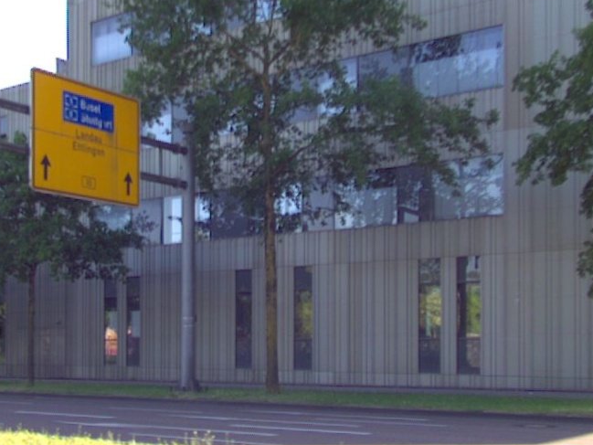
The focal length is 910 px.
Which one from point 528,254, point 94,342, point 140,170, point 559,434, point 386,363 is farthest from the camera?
point 94,342

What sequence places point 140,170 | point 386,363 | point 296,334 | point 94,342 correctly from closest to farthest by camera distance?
point 140,170 → point 386,363 → point 296,334 → point 94,342

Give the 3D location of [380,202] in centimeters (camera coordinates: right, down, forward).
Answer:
(276, -62, 3193)

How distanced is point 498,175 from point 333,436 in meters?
16.7

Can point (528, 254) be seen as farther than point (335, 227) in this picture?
No

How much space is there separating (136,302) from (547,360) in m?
16.8

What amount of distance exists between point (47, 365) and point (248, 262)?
11528 millimetres

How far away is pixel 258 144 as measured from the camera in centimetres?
3095

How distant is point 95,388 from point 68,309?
23.7ft

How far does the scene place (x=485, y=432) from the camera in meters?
16.3

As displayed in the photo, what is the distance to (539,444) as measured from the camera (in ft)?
45.8

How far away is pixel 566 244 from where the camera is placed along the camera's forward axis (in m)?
28.3

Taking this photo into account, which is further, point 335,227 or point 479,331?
point 335,227

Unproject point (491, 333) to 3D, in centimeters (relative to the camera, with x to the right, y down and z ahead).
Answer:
(595, 341, 2917)

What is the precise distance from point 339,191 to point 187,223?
468 centimetres

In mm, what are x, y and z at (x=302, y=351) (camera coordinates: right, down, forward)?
(194, 4490, 32601)

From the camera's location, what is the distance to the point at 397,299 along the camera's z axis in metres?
30.9

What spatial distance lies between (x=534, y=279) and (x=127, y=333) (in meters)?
16.8

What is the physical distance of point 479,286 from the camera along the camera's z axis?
29932 millimetres

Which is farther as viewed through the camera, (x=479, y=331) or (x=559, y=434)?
(x=479, y=331)

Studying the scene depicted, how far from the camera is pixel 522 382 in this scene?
28481mm

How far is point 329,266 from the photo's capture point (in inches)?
1277

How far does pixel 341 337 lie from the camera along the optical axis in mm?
31853
